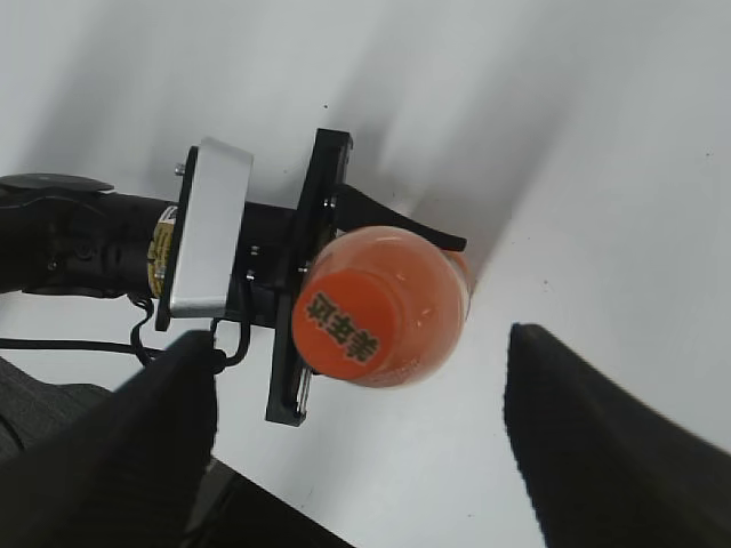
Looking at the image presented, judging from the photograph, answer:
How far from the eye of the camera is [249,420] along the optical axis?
1.320 ft

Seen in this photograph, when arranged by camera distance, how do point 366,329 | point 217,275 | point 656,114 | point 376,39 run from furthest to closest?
point 376,39, point 656,114, point 217,275, point 366,329

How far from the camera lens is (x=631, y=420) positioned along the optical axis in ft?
0.268

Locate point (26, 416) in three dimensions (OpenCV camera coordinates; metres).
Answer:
(-0.842, 0.403, 1.393)

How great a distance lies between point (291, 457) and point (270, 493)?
42mm

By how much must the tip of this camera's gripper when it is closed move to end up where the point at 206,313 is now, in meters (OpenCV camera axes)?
(-0.065, -0.001, 0.107)

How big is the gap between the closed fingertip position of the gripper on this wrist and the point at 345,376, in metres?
0.025

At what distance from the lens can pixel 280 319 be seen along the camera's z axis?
0.284m

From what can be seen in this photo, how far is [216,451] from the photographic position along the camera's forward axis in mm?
409

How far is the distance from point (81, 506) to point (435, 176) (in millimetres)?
327

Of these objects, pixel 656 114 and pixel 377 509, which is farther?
pixel 377 509

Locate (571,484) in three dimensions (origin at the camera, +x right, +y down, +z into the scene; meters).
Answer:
(0.032, 0.037, 0.090)

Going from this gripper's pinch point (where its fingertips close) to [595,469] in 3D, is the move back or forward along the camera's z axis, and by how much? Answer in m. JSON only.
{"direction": "back", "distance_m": 0.041}

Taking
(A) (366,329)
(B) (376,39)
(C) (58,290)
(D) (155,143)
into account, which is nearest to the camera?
(A) (366,329)

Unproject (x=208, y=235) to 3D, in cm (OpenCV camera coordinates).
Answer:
(-6.4, -0.7, 22.4)

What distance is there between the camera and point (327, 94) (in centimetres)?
38.9

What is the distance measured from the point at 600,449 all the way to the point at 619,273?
296 millimetres

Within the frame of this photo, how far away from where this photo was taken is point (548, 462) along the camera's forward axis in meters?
0.099

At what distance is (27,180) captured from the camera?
0.298 m

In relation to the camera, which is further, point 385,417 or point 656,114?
point 385,417

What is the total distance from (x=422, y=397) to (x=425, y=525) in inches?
3.33

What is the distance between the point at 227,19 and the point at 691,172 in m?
0.324

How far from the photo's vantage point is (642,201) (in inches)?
13.58

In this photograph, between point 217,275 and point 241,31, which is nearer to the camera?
point 217,275

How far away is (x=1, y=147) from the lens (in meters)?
0.450

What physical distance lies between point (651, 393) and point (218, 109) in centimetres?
34.5

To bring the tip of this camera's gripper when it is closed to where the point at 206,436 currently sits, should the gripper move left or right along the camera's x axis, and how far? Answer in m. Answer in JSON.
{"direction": "left", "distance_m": 0.031}
